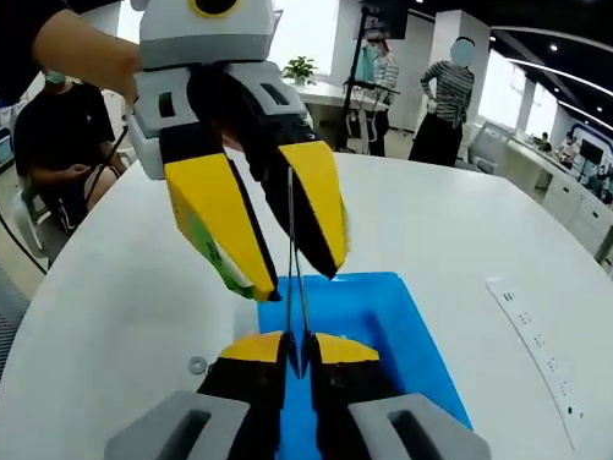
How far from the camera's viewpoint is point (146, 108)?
0.09 metres

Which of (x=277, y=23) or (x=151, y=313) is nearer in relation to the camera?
(x=151, y=313)

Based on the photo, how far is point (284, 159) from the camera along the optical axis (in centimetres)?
9.4

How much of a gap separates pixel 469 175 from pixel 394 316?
26.75 inches

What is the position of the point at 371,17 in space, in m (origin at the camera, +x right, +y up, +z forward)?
(0.454, 1.436, 1.279)

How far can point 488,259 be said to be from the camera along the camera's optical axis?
0.33m

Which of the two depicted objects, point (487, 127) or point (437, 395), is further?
point (487, 127)

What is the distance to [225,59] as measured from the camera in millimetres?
116

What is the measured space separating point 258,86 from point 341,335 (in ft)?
0.66

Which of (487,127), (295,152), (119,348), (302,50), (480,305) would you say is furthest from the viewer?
(302,50)

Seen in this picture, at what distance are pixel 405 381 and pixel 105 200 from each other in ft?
1.54

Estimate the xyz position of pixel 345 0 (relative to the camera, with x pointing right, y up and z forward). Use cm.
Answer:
(67.1, 373.4, 294.8)

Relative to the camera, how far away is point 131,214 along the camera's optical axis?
0.31 m

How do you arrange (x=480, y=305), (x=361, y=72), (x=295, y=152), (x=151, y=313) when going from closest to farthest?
1. (x=295, y=152)
2. (x=151, y=313)
3. (x=480, y=305)
4. (x=361, y=72)

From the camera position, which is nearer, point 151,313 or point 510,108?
point 151,313

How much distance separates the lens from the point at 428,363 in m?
0.15

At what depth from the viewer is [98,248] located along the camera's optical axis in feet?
0.80

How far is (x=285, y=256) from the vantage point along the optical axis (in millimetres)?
293

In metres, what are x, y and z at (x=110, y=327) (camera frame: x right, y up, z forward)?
(-0.177, -0.092, 0.174)

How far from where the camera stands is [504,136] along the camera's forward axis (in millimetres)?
1788

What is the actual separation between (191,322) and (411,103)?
15.805 ft

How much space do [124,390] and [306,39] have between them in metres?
4.45

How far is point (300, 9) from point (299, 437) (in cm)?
459.4
